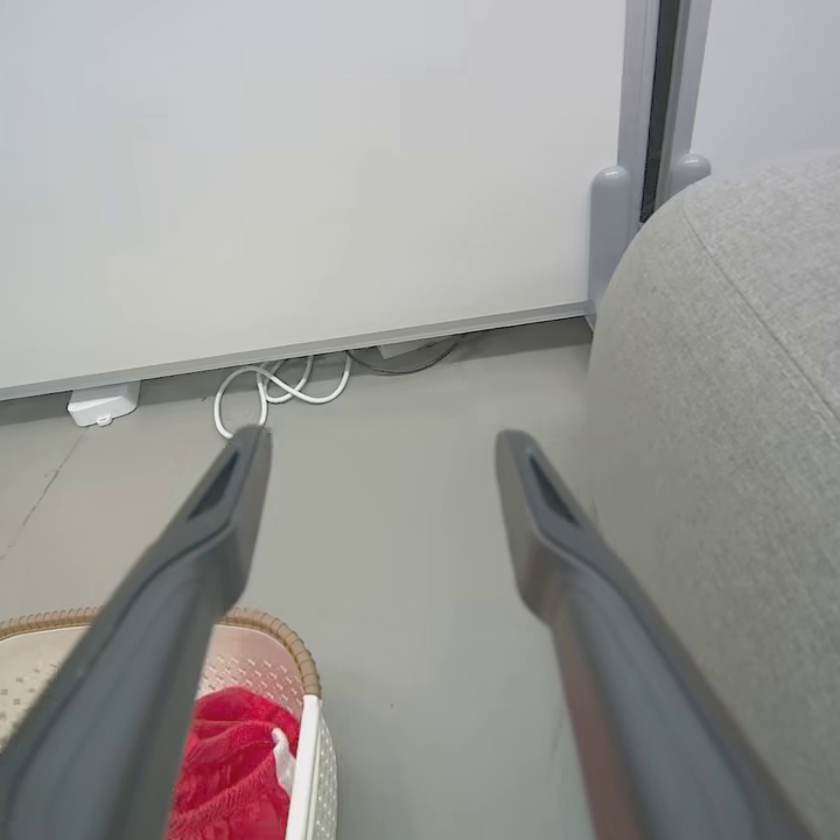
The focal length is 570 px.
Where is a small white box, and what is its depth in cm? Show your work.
Location: (99, 404)
Edge pixels: (69, 411), (137, 400)
Size in the image = sqrt((137 - 69)**2 + (411 - 400)**2) = 69 px
Real size ~ 9.7 cm
Depth = focal length * real size / size in the image = 570 * 9.7 / 69 = 80.1 cm
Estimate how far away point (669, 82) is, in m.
0.538
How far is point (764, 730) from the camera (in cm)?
18.1
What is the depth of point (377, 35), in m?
0.511
